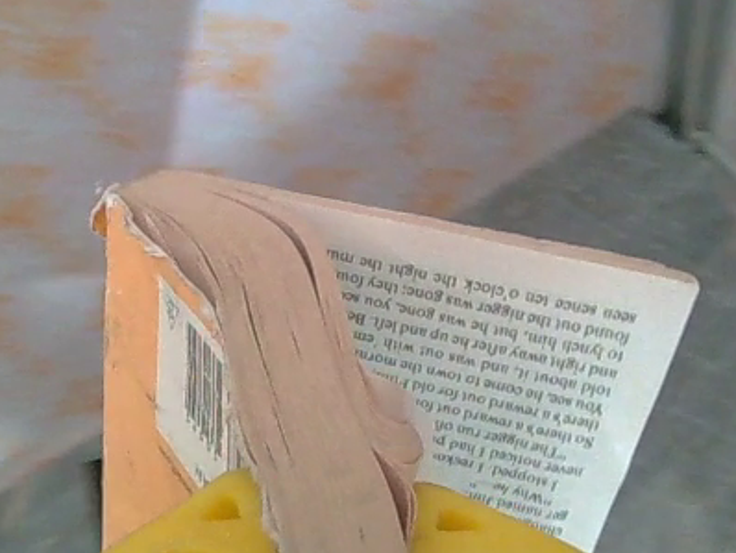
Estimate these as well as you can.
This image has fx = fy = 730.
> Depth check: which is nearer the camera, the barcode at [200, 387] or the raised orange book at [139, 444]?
the barcode
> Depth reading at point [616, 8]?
460 mm
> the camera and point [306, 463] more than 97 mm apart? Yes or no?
no
